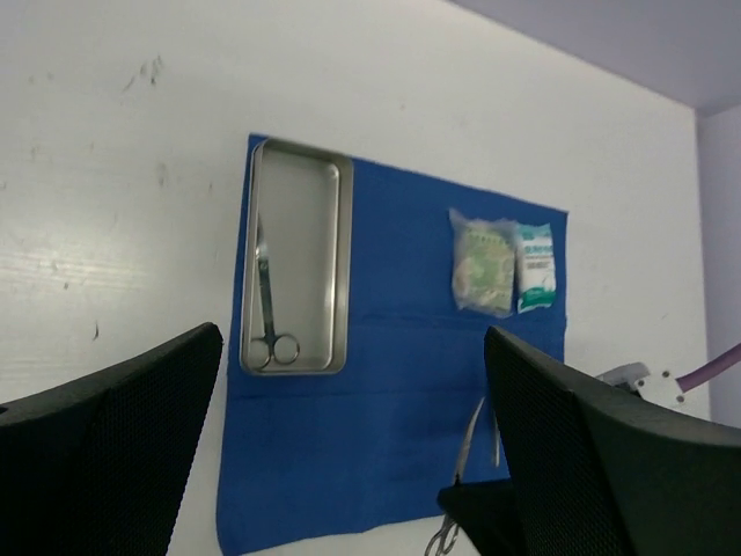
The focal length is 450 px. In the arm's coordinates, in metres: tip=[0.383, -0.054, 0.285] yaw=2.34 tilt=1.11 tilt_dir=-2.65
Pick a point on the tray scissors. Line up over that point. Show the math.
Tray scissors: at (269, 338)
Going straight down, the gripper lands at: (208, 344)
Offset right in the image ≈ 0.052 m
Offset up in the image ≈ 0.006 m
Image right, in the arm's axes = (cos(yaw), sin(yaw)) = (cos(2.34), sin(2.34)) = (-0.696, 0.718)
Image up, in the arm's axes = (-sin(yaw), cos(yaw)) = (-0.718, -0.696)
Move = offset right · image right + offset up · image up = 0.052 · (-0.696, 0.718) + 0.006 · (-0.718, -0.696) = (-0.040, 0.033) m
Target = tip + move = (0.383, -0.054) + (-0.040, 0.033) = (0.343, -0.021) m
Distance to move = √((-0.040)² + 0.033²) = 0.052 m
Lined up before moving (within 0.02 m)? 0.052 ≥ 0.02, so no
